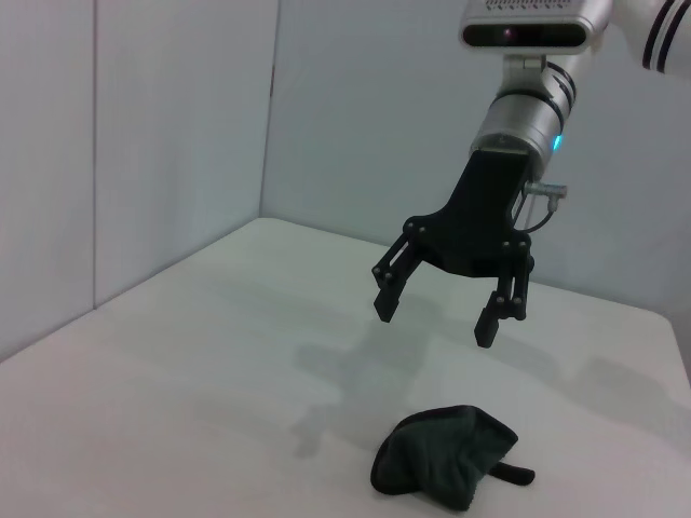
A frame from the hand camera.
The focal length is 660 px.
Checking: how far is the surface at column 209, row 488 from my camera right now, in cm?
46.6cm
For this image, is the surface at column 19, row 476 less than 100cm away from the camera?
yes
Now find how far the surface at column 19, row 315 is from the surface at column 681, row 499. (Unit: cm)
57.0cm
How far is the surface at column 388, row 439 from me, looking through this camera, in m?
0.512m
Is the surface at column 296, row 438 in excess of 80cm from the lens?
no
